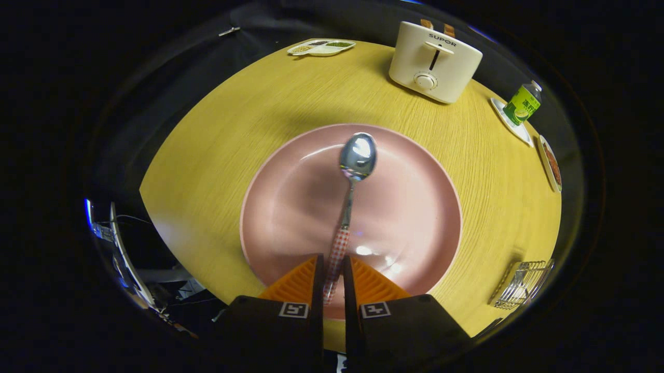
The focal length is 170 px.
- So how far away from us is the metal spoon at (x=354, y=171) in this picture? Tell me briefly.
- The metal spoon at (x=354, y=171) sits 165 mm from the camera.
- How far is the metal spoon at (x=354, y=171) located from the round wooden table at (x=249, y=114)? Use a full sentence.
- Measured in 3D, the distance from the metal spoon at (x=354, y=171) to the round wooden table at (x=249, y=114) is 202 mm.
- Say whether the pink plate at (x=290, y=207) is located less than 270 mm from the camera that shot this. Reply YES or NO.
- YES
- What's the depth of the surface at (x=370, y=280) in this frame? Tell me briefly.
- The depth at the surface at (x=370, y=280) is 98 mm.
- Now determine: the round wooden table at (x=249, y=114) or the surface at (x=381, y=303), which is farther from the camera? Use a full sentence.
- Comparing how far the round wooden table at (x=249, y=114) and the surface at (x=381, y=303) are from the camera, the farther is the round wooden table at (x=249, y=114).
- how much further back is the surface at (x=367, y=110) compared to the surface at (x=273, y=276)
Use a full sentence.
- The offset in depth of the surface at (x=367, y=110) relative to the surface at (x=273, y=276) is 79 mm.
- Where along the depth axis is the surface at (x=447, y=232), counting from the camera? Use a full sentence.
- The camera's distance to the surface at (x=447, y=232) comes out to 139 mm.
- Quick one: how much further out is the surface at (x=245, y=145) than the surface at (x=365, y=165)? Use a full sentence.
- The offset in depth of the surface at (x=245, y=145) relative to the surface at (x=365, y=165) is 26 mm.
